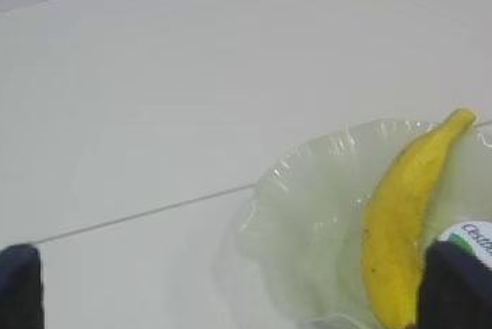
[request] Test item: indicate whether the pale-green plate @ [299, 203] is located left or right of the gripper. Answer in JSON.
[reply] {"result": "right"}
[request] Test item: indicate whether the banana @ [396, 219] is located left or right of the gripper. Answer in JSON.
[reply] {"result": "right"}
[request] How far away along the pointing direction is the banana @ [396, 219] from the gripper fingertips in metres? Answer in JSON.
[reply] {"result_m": 0.319}
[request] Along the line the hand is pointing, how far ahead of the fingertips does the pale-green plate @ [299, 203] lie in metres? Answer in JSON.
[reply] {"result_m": 0.376}
